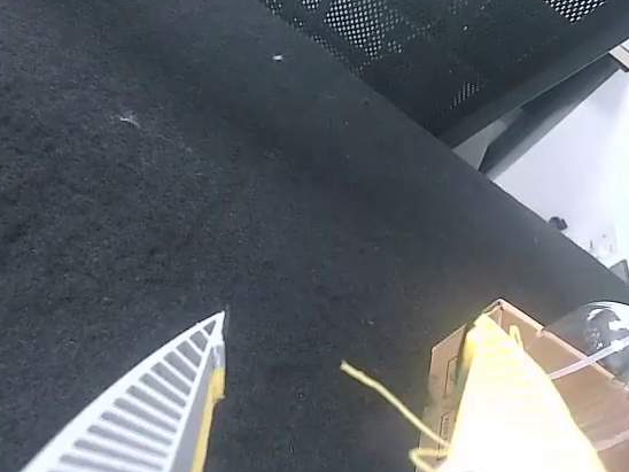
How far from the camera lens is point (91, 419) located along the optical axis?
90 millimetres

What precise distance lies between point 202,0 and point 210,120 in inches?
4.91

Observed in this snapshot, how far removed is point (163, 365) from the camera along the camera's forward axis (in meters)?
0.11

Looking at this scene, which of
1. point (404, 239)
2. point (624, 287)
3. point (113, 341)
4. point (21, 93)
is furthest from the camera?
point (624, 287)

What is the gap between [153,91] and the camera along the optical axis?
11.45 inches

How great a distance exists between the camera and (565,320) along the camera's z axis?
9.01 inches

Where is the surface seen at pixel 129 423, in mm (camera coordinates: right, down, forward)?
(-33, 33, 91)

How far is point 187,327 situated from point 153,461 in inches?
5.27

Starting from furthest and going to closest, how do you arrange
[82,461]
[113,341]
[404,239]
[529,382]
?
1. [404,239]
2. [113,341]
3. [529,382]
4. [82,461]

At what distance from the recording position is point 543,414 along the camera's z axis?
9.8 cm

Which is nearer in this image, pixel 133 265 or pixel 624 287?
pixel 133 265

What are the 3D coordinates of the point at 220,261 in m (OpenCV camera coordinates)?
(-0.044, 0.012, 0.245)

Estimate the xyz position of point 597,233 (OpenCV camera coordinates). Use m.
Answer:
(0.863, -0.007, 1.650)

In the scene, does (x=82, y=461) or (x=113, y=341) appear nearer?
(x=82, y=461)

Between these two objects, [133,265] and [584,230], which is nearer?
[133,265]

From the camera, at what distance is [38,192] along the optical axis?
0.714 feet

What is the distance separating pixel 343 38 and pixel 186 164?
307 millimetres

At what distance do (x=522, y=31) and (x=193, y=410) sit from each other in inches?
16.22

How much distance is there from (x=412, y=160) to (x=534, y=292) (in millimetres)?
124

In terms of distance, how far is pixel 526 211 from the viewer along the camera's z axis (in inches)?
16.84

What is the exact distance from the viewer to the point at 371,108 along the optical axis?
0.40 meters

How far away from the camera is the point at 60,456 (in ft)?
0.27

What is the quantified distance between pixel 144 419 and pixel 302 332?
156mm
